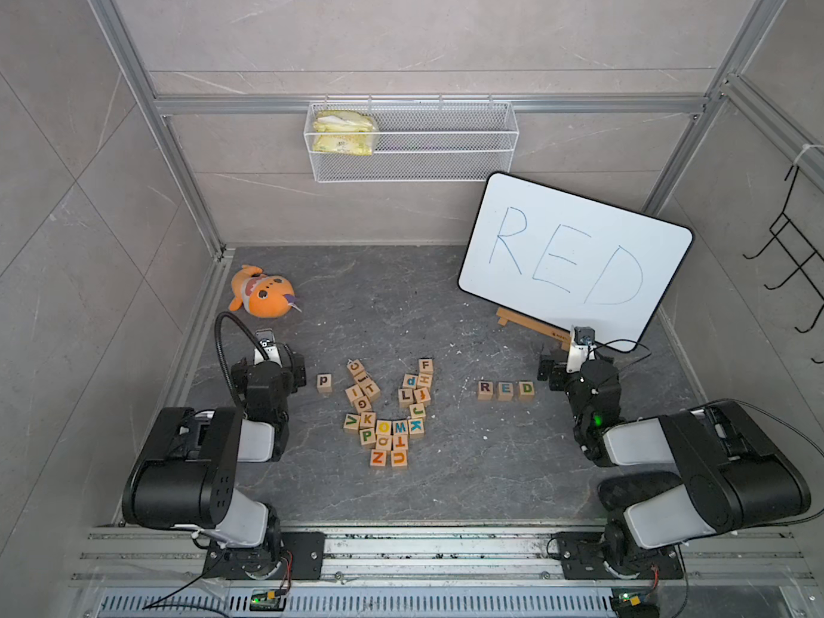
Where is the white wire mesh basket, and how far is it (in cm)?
(340, 150), 88.1 cm
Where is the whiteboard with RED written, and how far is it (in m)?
(563, 258), 0.946 m
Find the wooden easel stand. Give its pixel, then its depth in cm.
(504, 316), 103.5 cm
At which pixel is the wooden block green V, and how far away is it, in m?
(351, 421), 0.881 m
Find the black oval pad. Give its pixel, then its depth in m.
(620, 492), 0.787 m
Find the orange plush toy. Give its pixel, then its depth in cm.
(260, 294), 101.4 cm
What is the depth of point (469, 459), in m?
0.862
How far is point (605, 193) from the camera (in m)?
1.142
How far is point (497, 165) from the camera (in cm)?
98.8
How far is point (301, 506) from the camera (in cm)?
80.8
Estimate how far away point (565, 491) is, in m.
0.825
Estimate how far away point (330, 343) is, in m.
1.032
